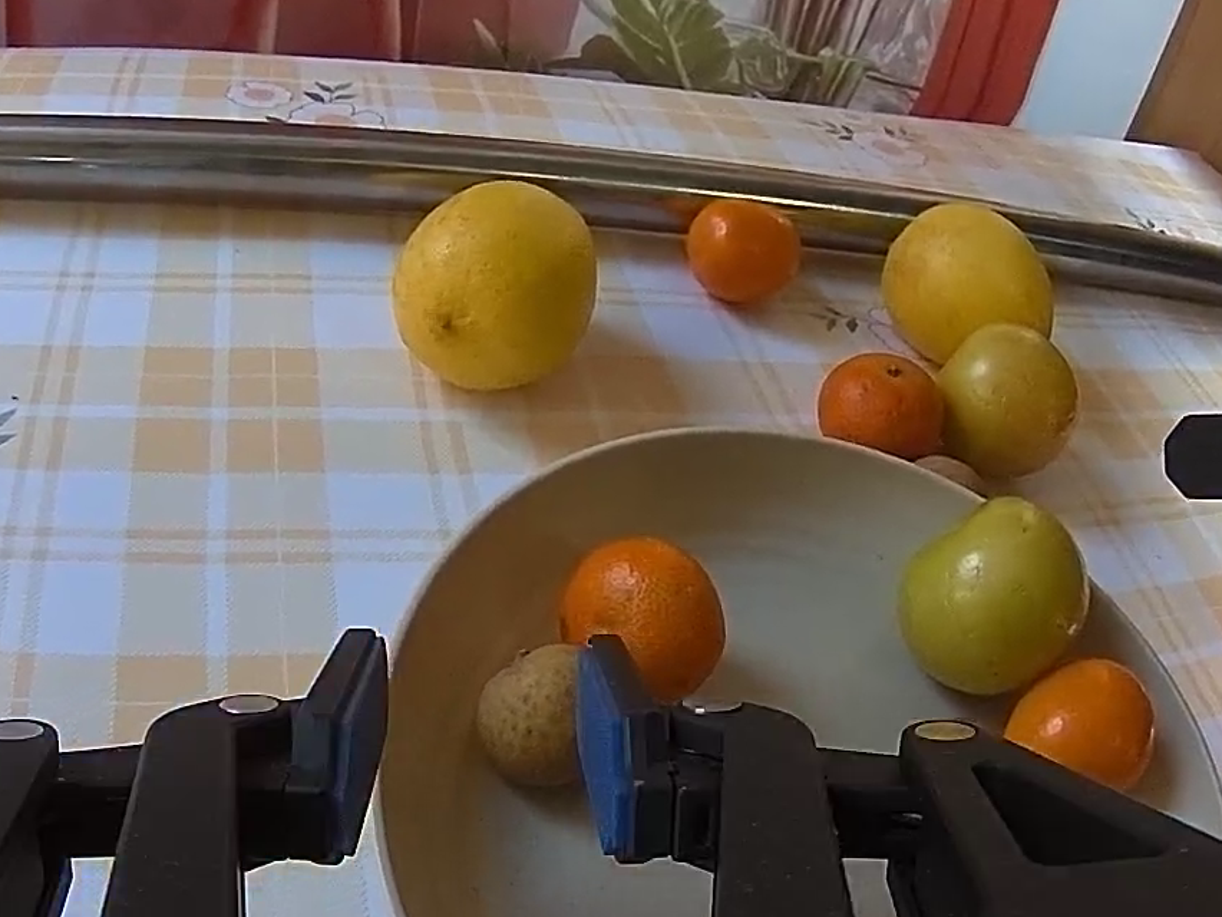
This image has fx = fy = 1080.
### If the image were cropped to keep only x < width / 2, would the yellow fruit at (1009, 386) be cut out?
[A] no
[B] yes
B

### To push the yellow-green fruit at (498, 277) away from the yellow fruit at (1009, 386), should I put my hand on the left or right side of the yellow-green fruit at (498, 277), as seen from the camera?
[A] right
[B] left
A

